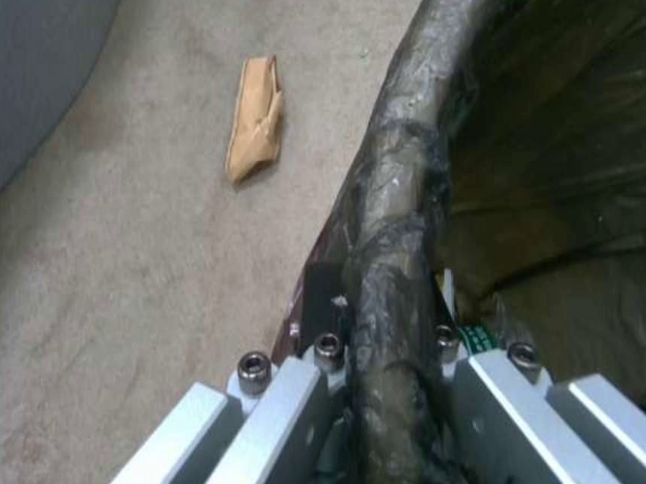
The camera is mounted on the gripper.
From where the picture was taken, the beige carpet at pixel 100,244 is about 21 inches away.
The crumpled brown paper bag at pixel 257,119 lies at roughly 23 inches from the camera.
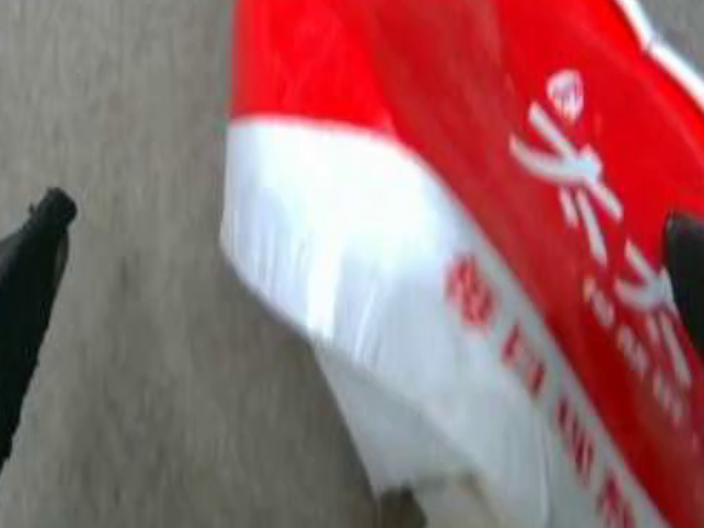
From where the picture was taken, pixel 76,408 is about 5 inches away.
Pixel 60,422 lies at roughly 5 inches from the camera.
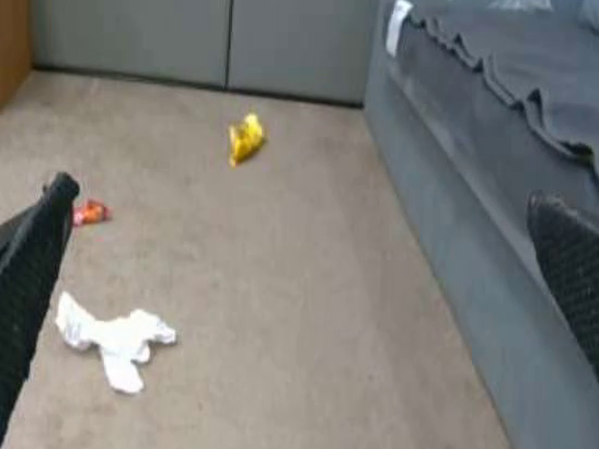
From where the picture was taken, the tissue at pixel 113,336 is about 27 inches away.
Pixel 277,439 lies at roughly 24 inches from the camera.
